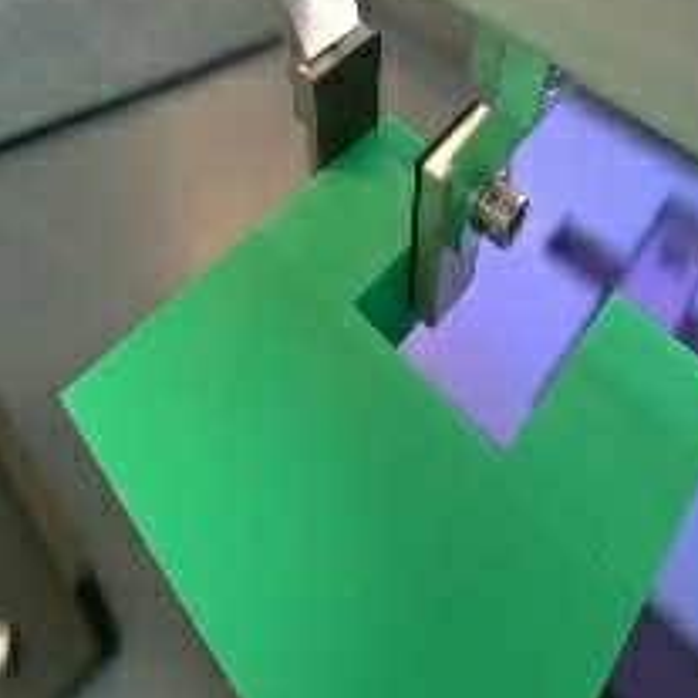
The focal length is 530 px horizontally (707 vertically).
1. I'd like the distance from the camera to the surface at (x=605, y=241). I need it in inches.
About 10.7 inches
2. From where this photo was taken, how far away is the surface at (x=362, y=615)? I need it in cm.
About 9.0 centimetres
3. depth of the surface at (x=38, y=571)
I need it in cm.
About 20.1 centimetres
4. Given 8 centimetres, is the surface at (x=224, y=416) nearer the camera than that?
No
